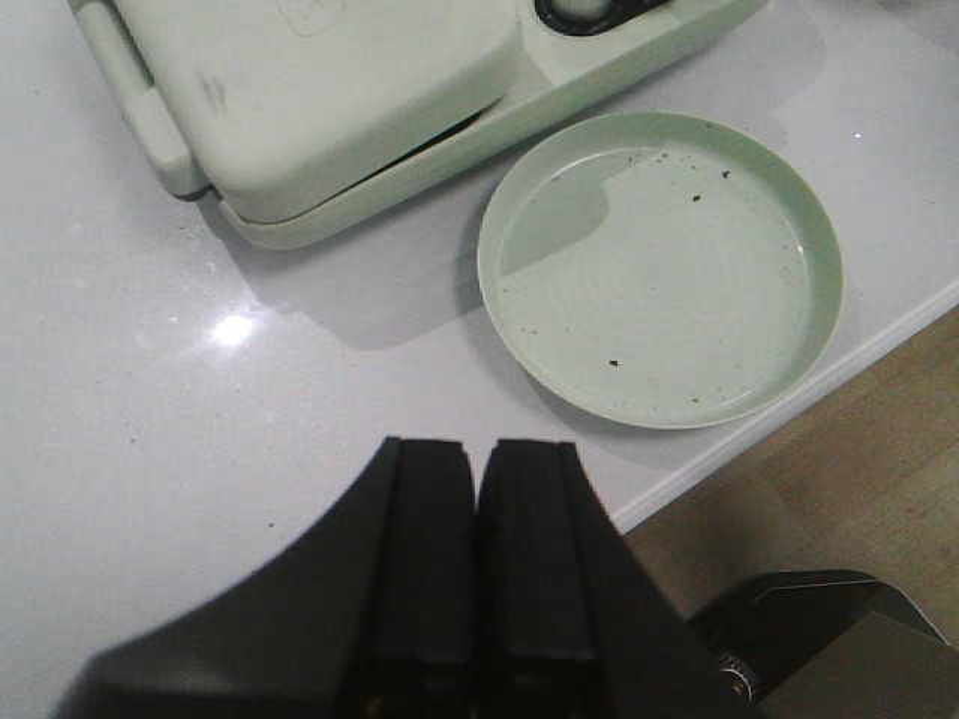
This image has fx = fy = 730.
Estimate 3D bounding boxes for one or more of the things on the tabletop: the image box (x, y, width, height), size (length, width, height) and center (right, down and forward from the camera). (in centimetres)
1. light green plate: [478, 114, 366, 314]; [17.9, 17.5, 1.7]; [9.3, -5.2, 38.9] cm

